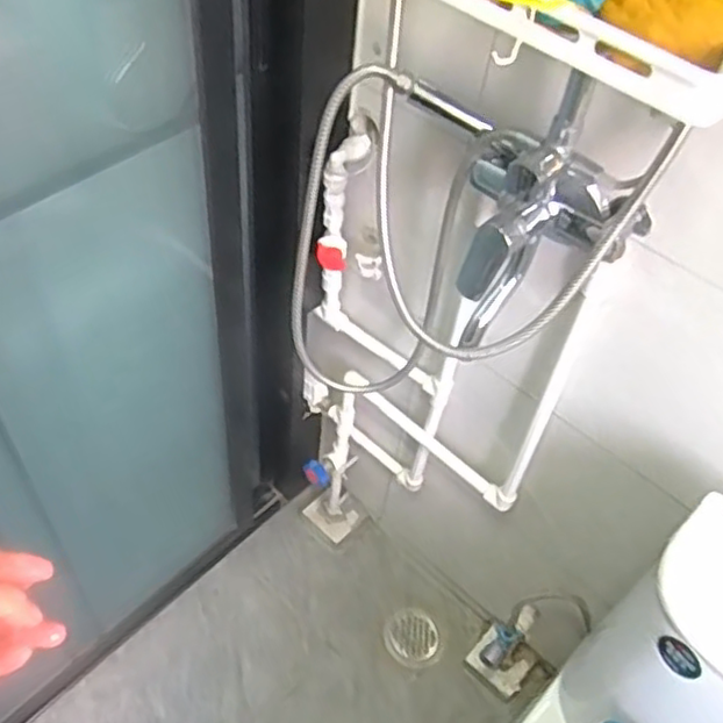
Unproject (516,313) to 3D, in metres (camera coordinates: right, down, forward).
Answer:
(0.205, -0.063, 1.006)

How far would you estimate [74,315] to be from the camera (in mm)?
952

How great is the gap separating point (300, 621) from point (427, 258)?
29.61 inches

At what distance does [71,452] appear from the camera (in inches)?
44.51

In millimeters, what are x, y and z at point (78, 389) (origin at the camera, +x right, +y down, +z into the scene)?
(-400, 40, 1057)

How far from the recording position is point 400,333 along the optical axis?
1161 mm

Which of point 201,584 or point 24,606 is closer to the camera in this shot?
point 24,606

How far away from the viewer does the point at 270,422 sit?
1420mm

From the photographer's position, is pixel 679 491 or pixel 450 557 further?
pixel 450 557

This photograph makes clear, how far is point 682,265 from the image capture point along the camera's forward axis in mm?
785

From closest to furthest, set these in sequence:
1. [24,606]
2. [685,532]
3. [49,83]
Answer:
1. [24,606]
2. [685,532]
3. [49,83]

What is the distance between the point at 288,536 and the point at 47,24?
40.09 inches

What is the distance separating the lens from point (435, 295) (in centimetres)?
99.5

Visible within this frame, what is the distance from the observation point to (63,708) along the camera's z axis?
1.33 metres

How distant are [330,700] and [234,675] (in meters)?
0.19

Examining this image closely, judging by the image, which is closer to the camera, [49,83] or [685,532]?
[685,532]

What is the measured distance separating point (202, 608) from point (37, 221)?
92.0 cm

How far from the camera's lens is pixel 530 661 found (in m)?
1.43

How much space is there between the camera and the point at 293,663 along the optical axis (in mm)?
1401

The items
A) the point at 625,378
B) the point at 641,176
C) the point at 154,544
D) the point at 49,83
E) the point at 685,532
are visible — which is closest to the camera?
the point at 641,176

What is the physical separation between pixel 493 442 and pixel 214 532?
2.029 ft

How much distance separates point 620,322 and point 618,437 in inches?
7.19

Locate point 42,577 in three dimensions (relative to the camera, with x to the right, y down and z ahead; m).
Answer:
(-0.227, 0.153, 0.529)
